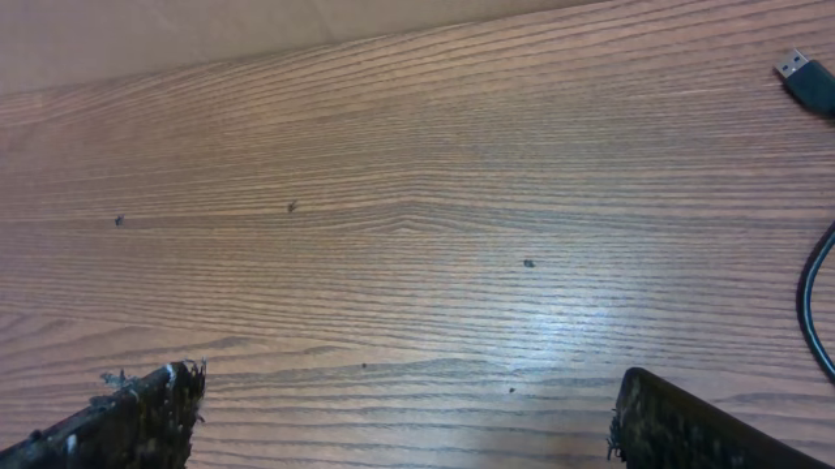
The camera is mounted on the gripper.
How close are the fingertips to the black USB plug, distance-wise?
Something like 293 millimetres.
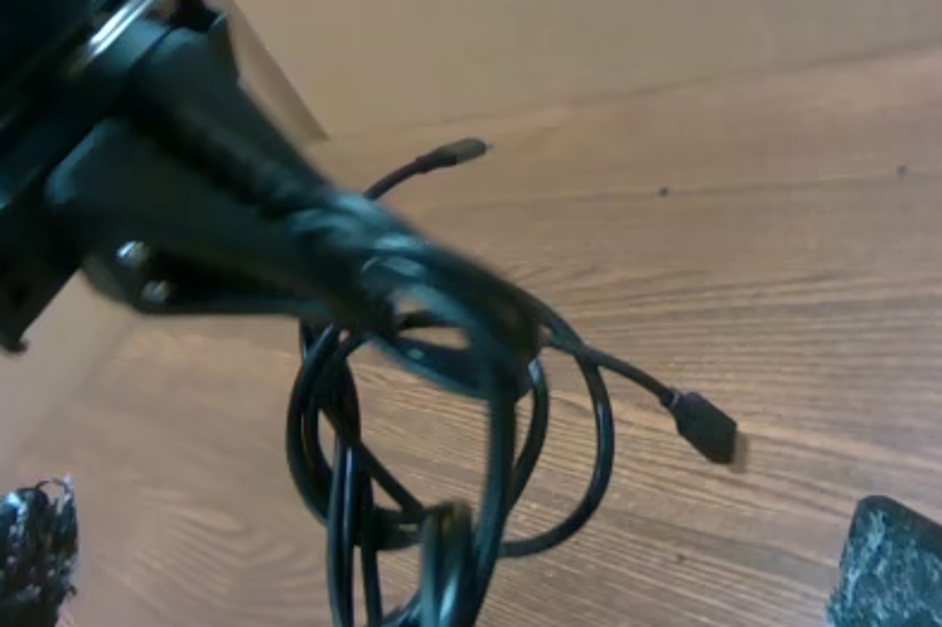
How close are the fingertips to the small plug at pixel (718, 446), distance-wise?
Something like 383 millimetres.
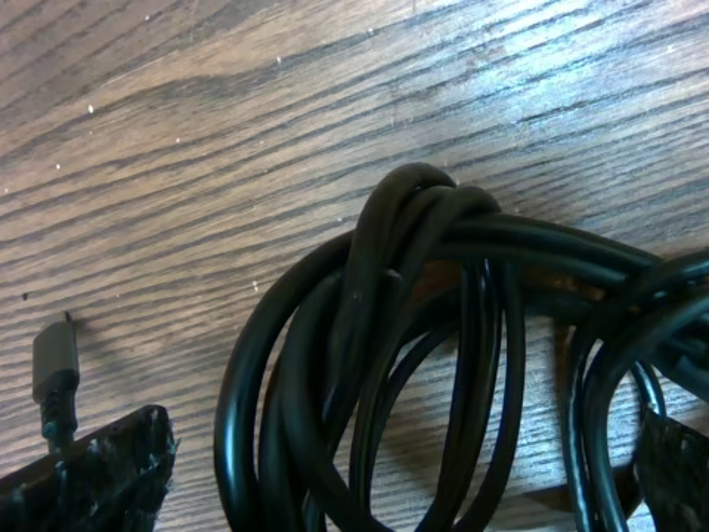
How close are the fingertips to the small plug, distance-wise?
Something like 99 millimetres.
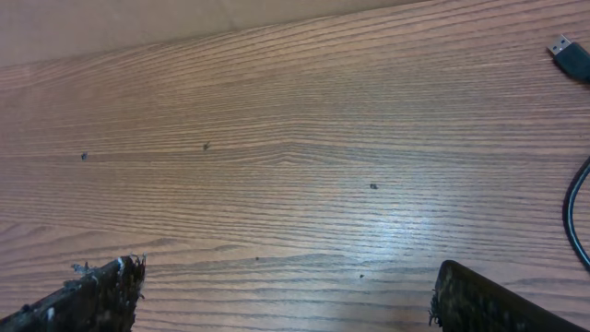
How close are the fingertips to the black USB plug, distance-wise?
Something like 293 millimetres.
